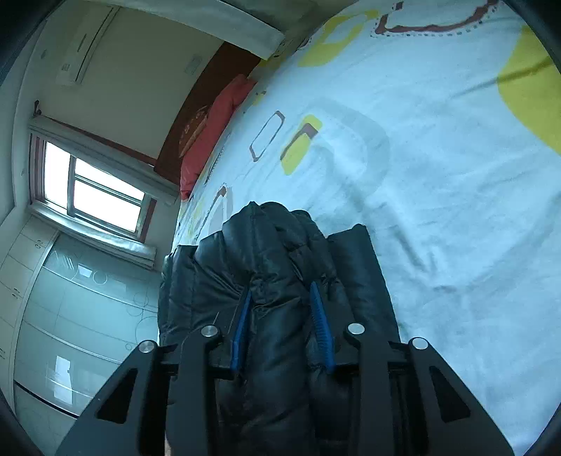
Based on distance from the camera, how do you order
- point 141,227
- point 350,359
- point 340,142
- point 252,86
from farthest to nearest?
point 141,227 > point 252,86 > point 340,142 > point 350,359

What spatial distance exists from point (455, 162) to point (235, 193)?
15.61 inches

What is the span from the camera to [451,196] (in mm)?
94

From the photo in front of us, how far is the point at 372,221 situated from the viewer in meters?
0.140

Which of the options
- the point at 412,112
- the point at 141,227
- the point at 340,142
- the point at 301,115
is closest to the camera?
the point at 412,112

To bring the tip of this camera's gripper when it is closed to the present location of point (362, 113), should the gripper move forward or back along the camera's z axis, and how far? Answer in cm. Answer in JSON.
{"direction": "forward", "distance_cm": 5.1}

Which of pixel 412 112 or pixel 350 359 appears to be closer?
pixel 350 359

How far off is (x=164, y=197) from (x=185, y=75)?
3.748 feet

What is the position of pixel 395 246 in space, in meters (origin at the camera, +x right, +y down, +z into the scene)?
(0.068, 0.006, 0.119)

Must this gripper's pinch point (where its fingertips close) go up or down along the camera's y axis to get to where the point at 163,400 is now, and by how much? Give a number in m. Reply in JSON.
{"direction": "down", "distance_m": 0.020}

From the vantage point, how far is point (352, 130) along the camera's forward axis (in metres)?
0.187

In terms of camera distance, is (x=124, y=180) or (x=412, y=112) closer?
(x=412, y=112)

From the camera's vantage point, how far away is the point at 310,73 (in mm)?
347

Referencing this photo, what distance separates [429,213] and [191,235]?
2.425 feet

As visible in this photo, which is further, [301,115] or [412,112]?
[301,115]

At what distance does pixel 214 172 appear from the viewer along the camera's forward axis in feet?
2.620

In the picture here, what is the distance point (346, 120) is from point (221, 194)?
16.29 inches

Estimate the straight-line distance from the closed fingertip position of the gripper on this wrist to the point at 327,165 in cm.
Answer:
13.5

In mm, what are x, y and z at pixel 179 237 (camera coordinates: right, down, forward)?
(-550, 8, 1054)

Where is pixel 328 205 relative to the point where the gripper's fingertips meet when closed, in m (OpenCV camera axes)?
(0.038, -0.063, 0.054)

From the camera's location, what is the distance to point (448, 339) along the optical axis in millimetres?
73

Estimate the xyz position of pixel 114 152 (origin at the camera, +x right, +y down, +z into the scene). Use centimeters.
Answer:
(-158.9, -79.0, 145.3)

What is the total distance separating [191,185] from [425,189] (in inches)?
58.11

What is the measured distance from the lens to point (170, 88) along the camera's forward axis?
52.01 inches

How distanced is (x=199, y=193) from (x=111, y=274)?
7.115ft

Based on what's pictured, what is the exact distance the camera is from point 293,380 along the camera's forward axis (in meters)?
0.088

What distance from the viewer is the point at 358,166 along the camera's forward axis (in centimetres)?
16.6
